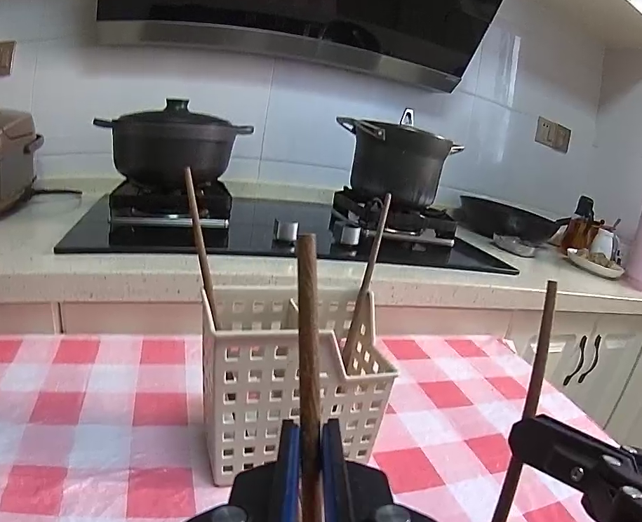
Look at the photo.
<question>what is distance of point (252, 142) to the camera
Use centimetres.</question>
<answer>107.3 centimetres.</answer>
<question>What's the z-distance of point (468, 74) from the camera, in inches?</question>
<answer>46.7 inches.</answer>
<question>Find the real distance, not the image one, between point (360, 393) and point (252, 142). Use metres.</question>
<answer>0.877 metres.</answer>
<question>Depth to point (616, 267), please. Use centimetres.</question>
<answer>98.1 centimetres.</answer>
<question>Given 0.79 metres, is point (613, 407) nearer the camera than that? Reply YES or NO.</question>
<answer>NO.</answer>
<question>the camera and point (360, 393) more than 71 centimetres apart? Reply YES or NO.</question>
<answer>NO.</answer>
